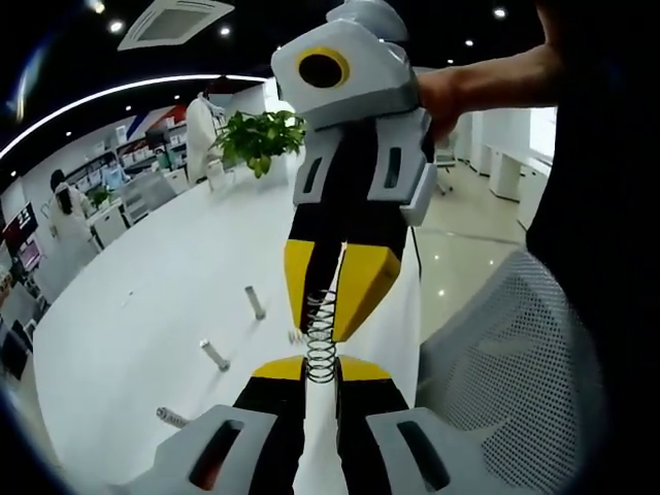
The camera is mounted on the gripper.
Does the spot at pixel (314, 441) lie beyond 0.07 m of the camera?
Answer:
Yes.
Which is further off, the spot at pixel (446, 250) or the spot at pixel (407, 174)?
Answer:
The spot at pixel (446, 250).
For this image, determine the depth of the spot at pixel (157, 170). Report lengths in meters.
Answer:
1.932 m.
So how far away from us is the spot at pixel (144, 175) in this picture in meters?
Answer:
1.856 m.
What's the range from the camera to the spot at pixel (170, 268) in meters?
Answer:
0.430 m.
